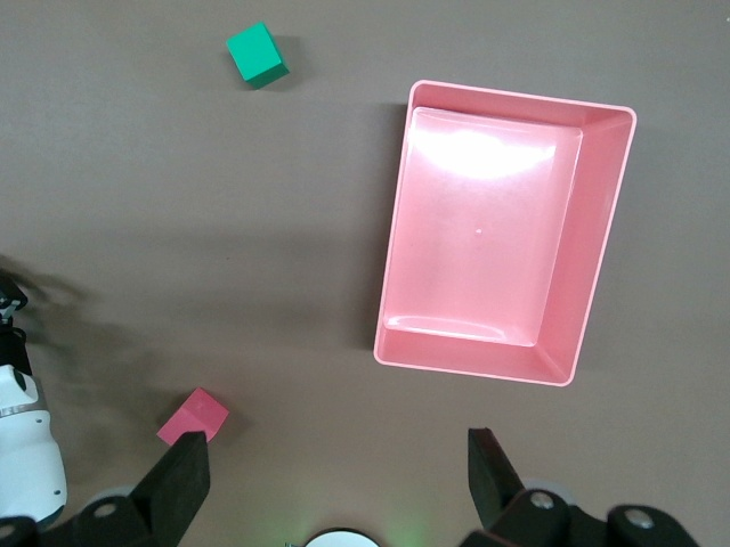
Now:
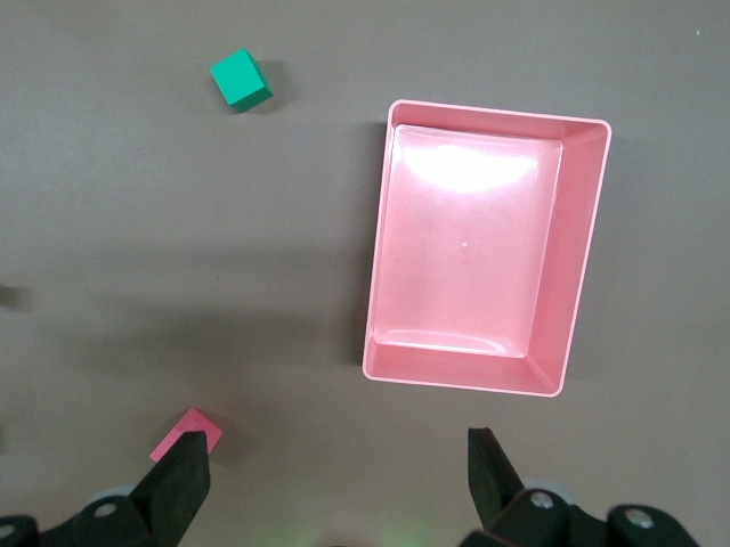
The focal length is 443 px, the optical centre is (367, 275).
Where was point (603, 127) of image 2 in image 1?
[629, 114]
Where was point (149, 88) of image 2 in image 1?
[162, 61]
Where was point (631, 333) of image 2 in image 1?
[642, 325]
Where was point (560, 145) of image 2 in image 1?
[580, 132]
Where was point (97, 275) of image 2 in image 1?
[105, 251]
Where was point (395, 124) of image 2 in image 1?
[414, 106]
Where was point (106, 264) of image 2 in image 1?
[115, 241]
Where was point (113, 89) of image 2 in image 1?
[125, 61]
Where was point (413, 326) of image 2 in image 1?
[424, 312]
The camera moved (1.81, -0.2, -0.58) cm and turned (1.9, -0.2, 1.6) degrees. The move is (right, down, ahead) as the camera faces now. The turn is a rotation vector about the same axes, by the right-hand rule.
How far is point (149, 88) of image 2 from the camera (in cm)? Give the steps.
In image 1: (162, 61)
Lens distortion: small
With the camera's turn undone = (162, 61) rotated by (-1.9, 0.2, -1.6) degrees = (161, 85)
Shift in x = 161 - 149 = 12 px
Pixels from centre = 161 - 367 = -206 px
Depth = (focal length * move right - pixels from centre * move ahead) / shift = (443 * 1.81 - (-206) * (-0.58)) / 12 = (801.83 - 119.48) / 12 = 682.35 / 12 = 56.9 cm
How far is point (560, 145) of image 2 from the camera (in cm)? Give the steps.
In image 1: (580, 132)
Lens distortion: small
With the camera's turn undone = (580, 132) rotated by (-1.9, 0.2, -1.6) degrees = (576, 142)
Shift in x = 576 - 560 = 16 px
Pixels from centre = 576 - 367 = 209 px
Depth = (focal length * move right - pixels from centre * move ahead) / shift = (443 * 1.81 - 209 * (-0.58)) / 16 = (801.83 - (-121.22)) / 16 = 923.05 / 16 = 57.7 cm
